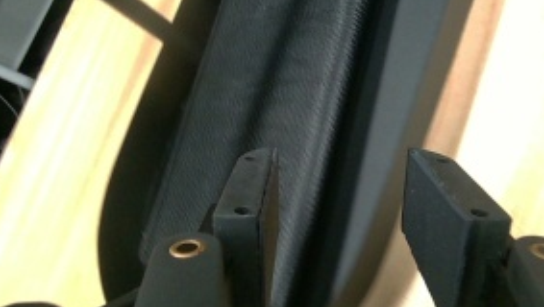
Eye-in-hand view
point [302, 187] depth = 174 millimetres.
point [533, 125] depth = 150 millimetres.
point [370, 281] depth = 165 millimetres.
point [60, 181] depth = 325 millimetres.
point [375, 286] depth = 166 millimetres.
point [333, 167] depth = 178 millimetres.
